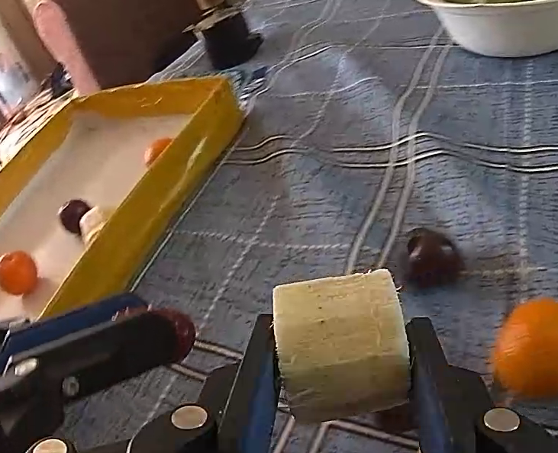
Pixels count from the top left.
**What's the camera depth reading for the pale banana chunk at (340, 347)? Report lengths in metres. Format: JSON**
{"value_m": 0.105}

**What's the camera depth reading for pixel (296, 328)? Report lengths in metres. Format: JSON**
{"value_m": 0.108}

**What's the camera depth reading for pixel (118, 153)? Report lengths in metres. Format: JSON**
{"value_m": 0.425}

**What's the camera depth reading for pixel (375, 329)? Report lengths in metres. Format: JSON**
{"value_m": 0.105}

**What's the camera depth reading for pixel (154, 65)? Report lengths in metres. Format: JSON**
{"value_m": 1.462}

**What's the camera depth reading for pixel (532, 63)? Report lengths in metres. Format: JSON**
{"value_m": 0.283}

